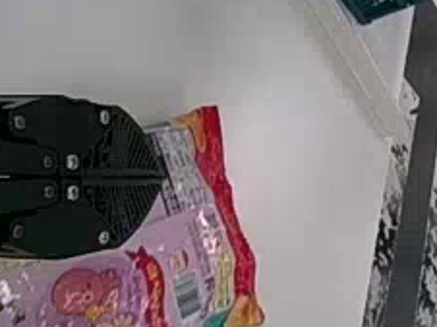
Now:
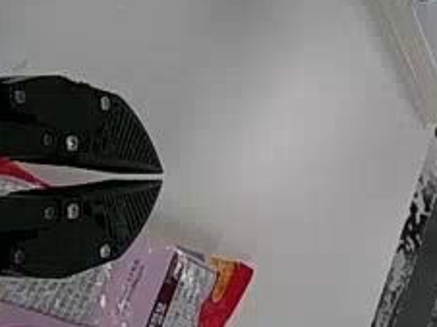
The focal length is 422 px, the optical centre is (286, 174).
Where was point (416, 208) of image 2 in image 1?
[384, 223]
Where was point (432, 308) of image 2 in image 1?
[413, 320]
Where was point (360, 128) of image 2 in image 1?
[324, 148]
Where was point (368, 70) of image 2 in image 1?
[324, 93]
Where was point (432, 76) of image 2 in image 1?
[382, 93]
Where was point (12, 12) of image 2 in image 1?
out of view
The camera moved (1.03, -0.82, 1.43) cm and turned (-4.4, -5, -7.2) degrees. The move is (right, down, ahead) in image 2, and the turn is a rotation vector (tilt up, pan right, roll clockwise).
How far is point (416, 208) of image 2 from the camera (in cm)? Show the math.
In image 1: (384, 223)
Lens distortion: small
Corrected for the turn = (384, 223) rotated by (4.4, 5, 7.2) degrees = (418, 206)
Parallax in x = 418 − 416 = 2 px, too small to triangulate
Depth by eye ≈ 203.1 cm
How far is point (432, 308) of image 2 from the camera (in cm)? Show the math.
In image 1: (413, 320)
Lens distortion: small
Corrected for the turn = (413, 320) rotated by (4.4, 5, 7.2) degrees = (433, 305)
Parallax in y = 305 − 308 = -3 px, too small to triangulate
Depth by eye ≈ 219.6 cm
